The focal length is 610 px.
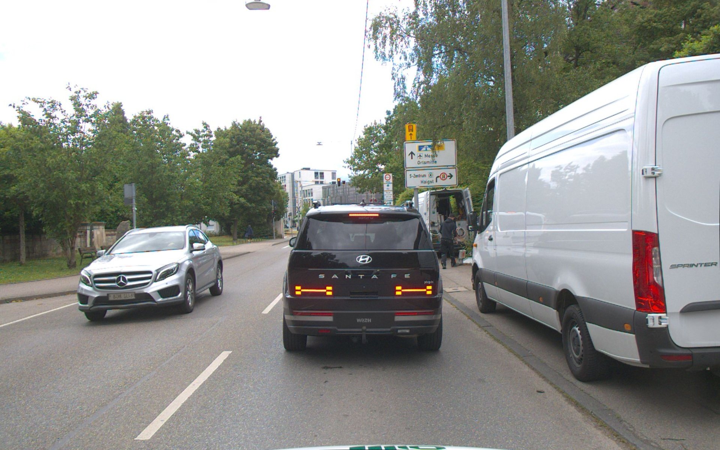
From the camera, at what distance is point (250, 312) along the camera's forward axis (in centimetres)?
1050

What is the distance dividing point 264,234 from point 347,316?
6701cm

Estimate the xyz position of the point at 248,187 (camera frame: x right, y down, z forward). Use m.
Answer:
(-11.31, -3.10, 58.26)

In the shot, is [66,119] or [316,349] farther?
[66,119]

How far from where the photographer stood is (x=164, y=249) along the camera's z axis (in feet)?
38.2

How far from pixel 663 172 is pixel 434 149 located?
19.1m

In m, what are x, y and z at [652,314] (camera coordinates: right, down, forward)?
(2.09, 0.65, 4.43)

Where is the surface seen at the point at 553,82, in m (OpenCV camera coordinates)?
(5.81, -4.11, 18.77)

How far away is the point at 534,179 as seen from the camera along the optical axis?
709 centimetres

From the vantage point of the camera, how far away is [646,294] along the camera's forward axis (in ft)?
14.6

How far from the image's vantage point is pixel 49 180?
72.3 feet

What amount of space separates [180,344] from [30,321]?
5.31 metres

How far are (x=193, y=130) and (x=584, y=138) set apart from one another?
32082 millimetres

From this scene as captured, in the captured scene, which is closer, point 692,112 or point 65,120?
point 692,112

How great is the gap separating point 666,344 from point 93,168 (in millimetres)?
21423

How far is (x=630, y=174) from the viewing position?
470cm

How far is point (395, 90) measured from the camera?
948 inches

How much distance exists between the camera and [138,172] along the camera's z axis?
32.2 metres

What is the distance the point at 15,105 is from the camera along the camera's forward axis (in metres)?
21.2

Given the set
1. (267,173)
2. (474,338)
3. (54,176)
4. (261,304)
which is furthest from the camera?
(267,173)

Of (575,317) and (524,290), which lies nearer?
(575,317)

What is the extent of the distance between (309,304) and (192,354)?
68.9 inches

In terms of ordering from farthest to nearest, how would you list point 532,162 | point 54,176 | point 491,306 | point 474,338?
point 54,176
point 491,306
point 474,338
point 532,162
